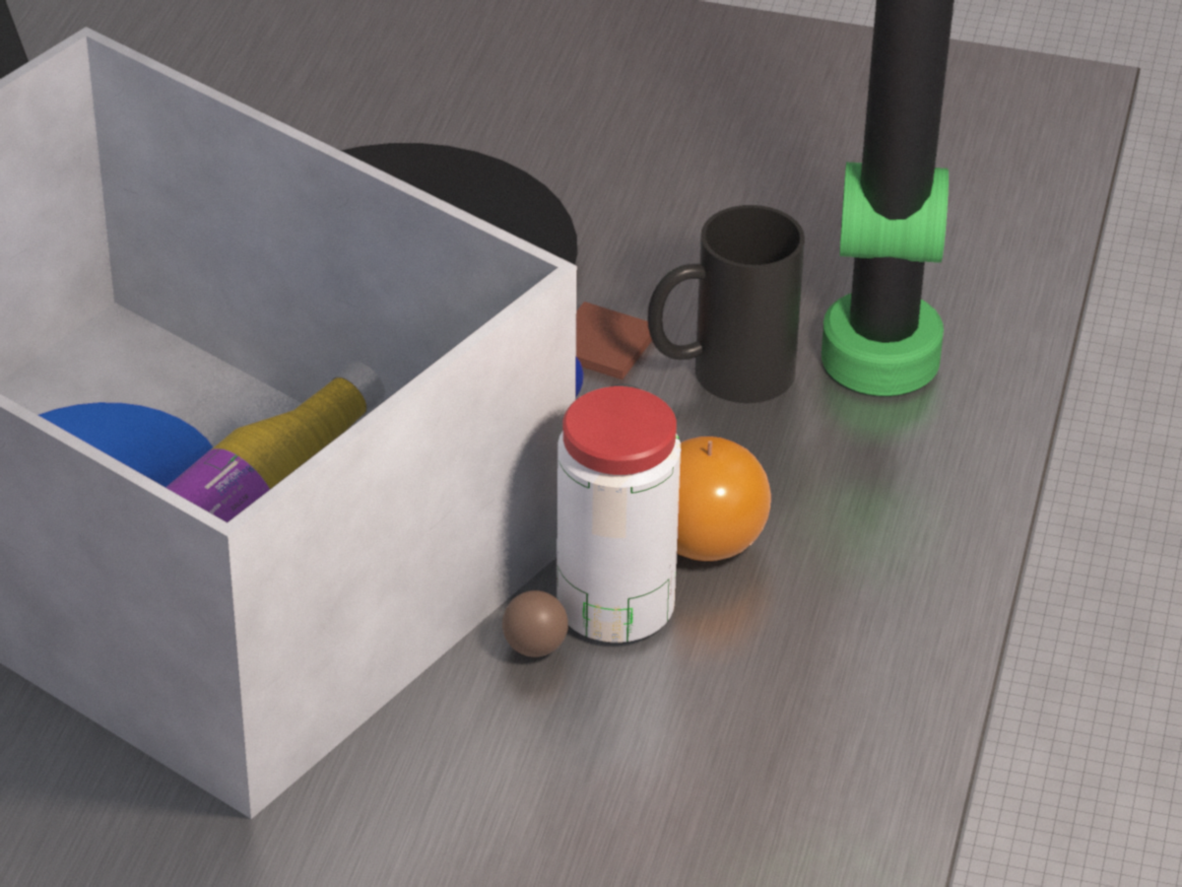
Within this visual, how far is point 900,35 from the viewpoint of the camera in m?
1.954

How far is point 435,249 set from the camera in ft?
6.502

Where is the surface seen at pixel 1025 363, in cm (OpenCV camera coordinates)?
(29.3, -5.4, 220.3)

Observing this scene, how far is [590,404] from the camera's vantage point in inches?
75.97

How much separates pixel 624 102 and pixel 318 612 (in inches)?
27.61

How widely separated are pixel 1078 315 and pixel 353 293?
51.7cm

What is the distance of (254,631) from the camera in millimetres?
1799

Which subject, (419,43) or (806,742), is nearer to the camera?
(806,742)

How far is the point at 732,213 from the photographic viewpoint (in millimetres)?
2142

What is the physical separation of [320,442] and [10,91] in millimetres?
306

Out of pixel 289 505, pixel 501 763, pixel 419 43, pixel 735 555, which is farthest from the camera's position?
pixel 419 43

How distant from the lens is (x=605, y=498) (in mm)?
1911

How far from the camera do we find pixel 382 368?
81.88 inches

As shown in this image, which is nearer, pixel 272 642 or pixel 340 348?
pixel 272 642

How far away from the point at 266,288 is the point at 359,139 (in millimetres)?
302

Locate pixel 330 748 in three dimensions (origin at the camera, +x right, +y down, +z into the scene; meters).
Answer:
(-0.153, 0.179, 1.922)

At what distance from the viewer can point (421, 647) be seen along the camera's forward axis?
6.428 ft
